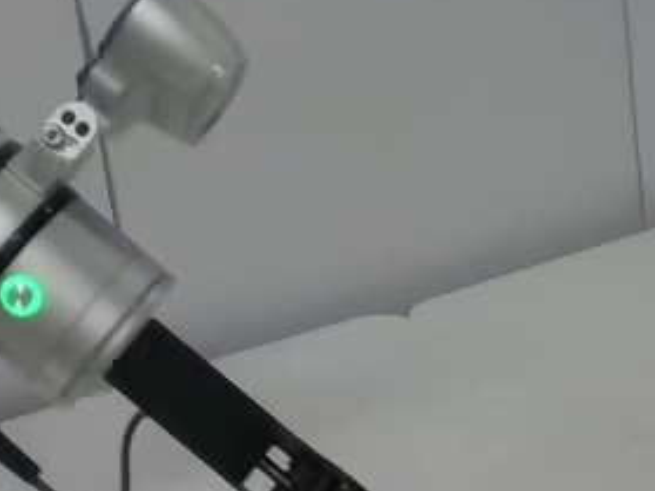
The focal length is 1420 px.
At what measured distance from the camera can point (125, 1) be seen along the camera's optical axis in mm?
801

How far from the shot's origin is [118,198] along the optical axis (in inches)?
33.18

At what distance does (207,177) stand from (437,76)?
0.163 m

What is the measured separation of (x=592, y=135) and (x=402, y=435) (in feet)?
1.004

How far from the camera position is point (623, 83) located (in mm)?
964

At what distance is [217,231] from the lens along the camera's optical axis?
0.876m

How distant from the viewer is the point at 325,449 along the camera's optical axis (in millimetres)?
758

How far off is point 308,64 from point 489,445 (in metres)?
0.263

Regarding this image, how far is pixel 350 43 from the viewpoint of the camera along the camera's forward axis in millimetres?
870

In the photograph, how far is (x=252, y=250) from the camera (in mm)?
891

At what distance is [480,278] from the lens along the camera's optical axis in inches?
38.22

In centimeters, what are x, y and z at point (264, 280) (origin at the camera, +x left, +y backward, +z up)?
(4.0, -90.2, -2.2)

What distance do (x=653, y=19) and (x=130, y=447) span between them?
45.2cm

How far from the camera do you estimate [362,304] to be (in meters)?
0.938

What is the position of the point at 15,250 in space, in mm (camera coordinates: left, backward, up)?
(103, -466, -2)

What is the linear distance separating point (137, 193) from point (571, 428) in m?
0.287

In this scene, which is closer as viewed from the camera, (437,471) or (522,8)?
(437,471)

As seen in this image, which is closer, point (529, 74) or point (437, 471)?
point (437, 471)

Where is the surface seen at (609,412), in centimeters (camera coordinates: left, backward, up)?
(-14.6, -75.7, -8.6)

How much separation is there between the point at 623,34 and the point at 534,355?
24.5cm
